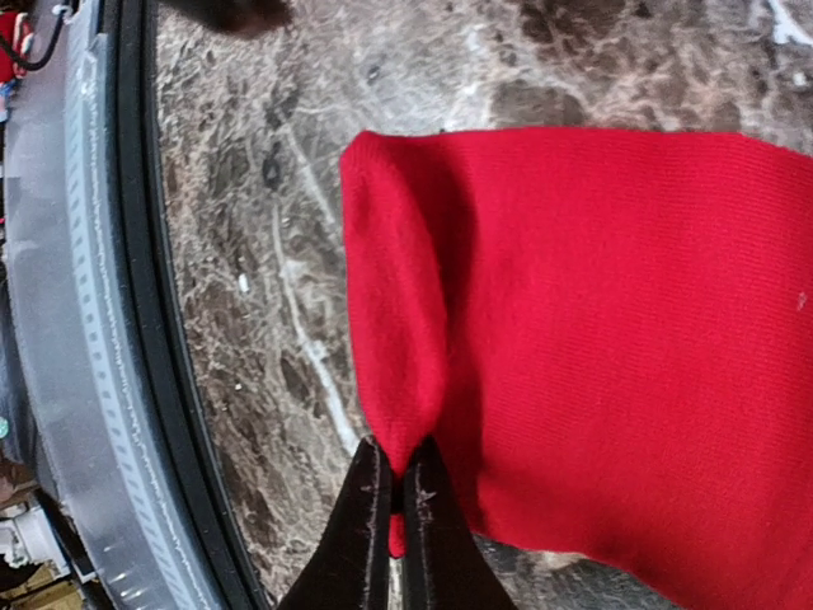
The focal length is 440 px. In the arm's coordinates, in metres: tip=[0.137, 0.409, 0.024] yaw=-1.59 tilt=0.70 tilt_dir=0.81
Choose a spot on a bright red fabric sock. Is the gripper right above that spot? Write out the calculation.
Bright red fabric sock: pixel (579, 308)
Where the gripper would land: (433, 435)
Offset right in the image ≈ 0.029 m
Offset up in the image ≈ 0.032 m
Image right, in the arm's axes = (cos(yaw), sin(yaw)) = (cos(-1.59), sin(-1.59)) = (-0.019, -1.000)
Image up, in the arm's axes = (-sin(yaw), cos(yaw)) = (1.000, -0.019)
Move = offset right · image right + offset up · image up = 0.029 · (-0.019, -1.000) + 0.032 · (1.000, -0.019) = (0.031, -0.030) m
Target = tip + move = (0.137, 0.409) + (0.031, -0.030) = (0.168, 0.379) m
Length of the move = √(0.031² + (-0.030)²) = 0.043 m
Lined up (within 0.02 m)? 0.043 ≥ 0.02, so no
